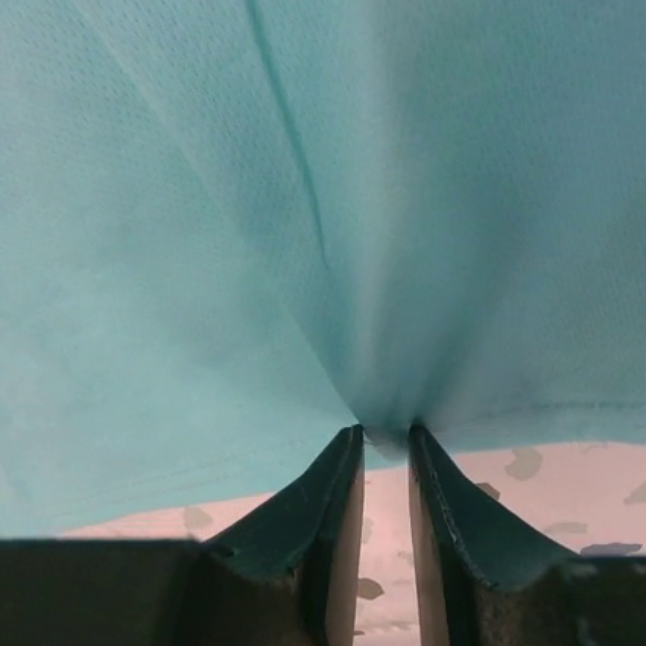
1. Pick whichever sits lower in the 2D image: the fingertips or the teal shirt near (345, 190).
The fingertips.
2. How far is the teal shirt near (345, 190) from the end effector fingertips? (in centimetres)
6.3 centimetres.
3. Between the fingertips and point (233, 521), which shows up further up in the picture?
The fingertips.
